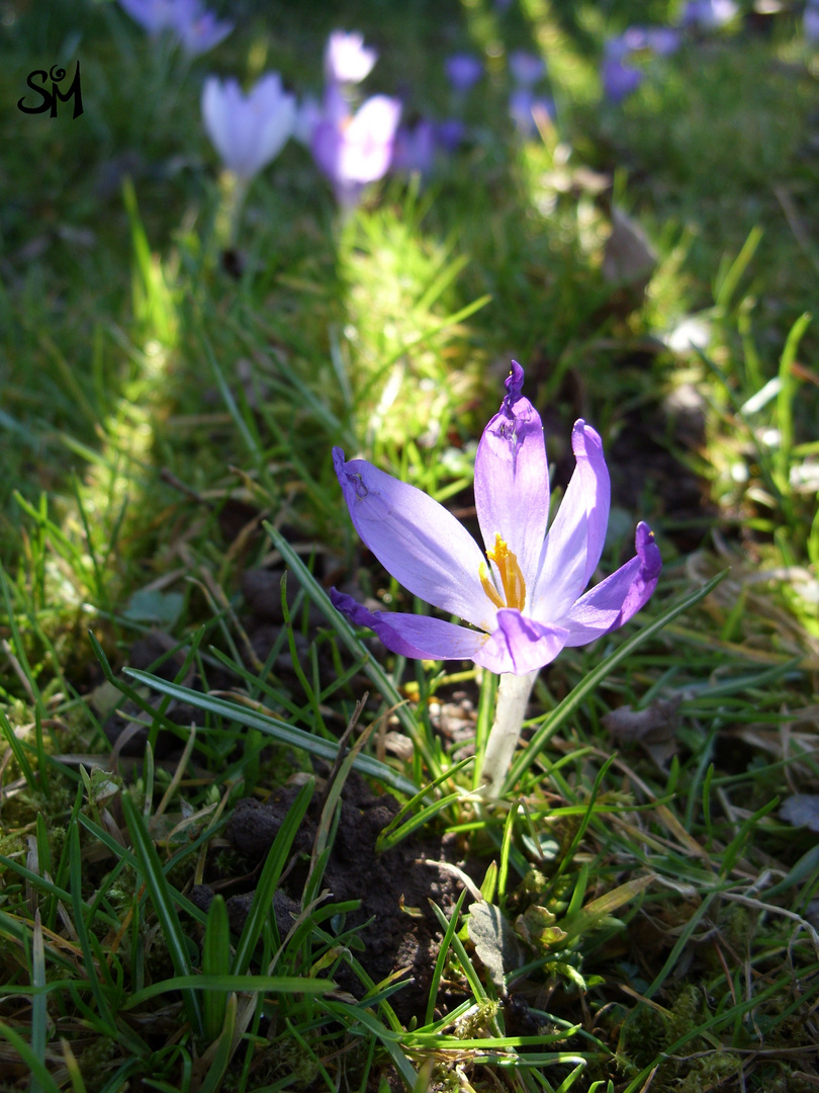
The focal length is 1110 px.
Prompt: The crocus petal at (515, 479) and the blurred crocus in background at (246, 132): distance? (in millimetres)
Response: approx 264 mm

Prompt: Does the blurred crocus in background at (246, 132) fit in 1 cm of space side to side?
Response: no

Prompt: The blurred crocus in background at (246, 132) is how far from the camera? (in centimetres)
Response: Roughly 42 cm.

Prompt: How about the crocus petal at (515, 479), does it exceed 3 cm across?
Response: no

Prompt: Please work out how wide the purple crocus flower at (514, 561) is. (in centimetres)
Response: It's about 6 cm across.

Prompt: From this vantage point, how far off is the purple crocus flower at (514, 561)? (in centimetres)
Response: It's about 21 cm away.

